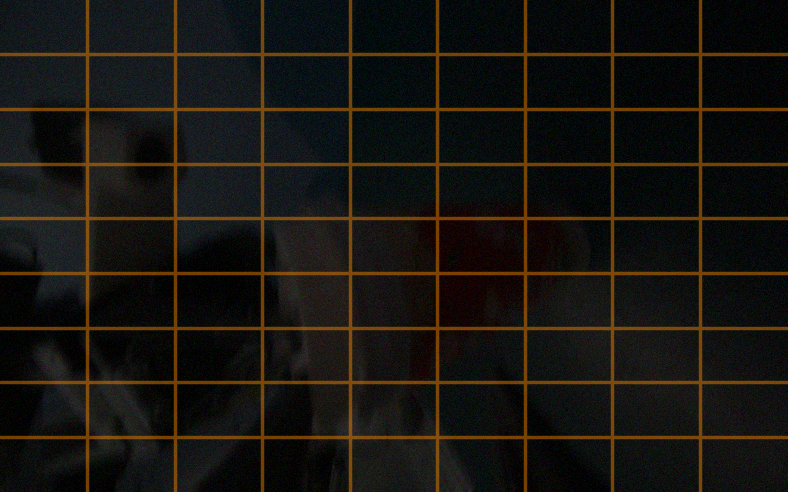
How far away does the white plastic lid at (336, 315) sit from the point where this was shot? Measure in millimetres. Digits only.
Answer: 83
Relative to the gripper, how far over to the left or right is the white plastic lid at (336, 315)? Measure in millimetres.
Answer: 18 to the left
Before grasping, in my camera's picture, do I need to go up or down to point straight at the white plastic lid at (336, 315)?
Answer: up
